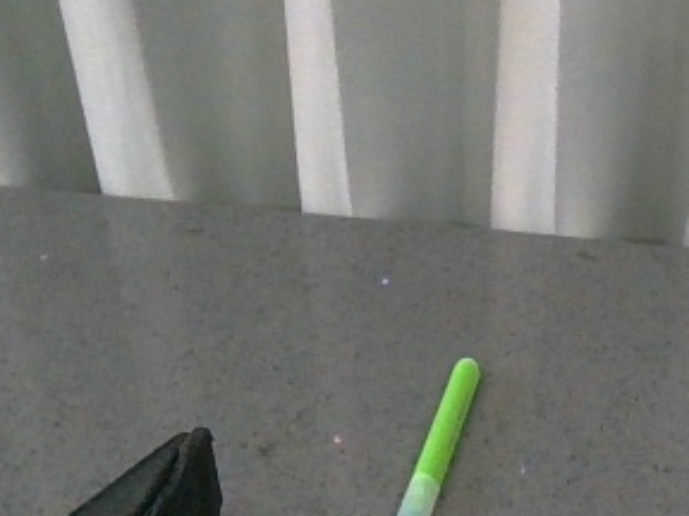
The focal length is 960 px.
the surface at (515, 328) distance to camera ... 59 cm
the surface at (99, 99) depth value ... 72 cm
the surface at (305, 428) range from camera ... 52 cm
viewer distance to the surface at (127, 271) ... 67 cm
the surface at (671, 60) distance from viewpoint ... 62 cm
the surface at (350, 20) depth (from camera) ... 63 cm
